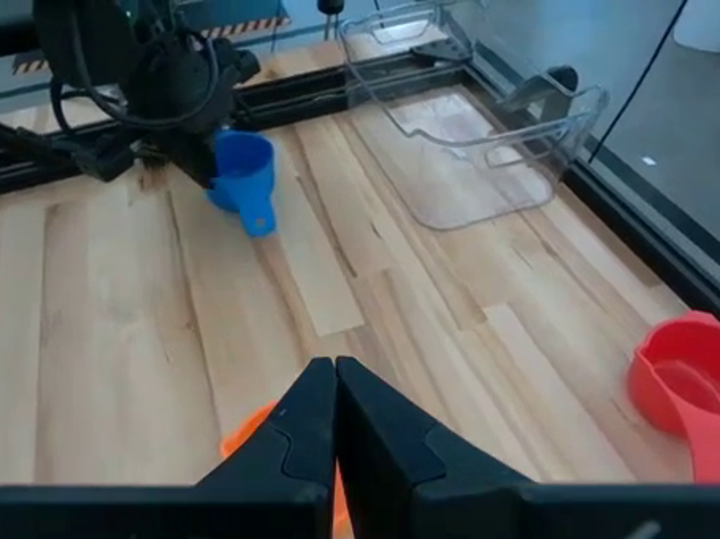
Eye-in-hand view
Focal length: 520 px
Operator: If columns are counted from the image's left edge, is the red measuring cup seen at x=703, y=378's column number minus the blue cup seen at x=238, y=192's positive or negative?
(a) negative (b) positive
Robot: b
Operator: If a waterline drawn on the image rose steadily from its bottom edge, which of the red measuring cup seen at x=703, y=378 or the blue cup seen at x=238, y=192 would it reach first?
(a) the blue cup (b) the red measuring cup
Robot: b
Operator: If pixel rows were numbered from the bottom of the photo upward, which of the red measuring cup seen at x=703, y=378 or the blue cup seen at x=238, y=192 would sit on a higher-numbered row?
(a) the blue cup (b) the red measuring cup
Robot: a
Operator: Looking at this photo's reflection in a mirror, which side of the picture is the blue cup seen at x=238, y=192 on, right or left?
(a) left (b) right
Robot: b
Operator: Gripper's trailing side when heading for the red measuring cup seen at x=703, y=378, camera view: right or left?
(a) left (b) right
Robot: a
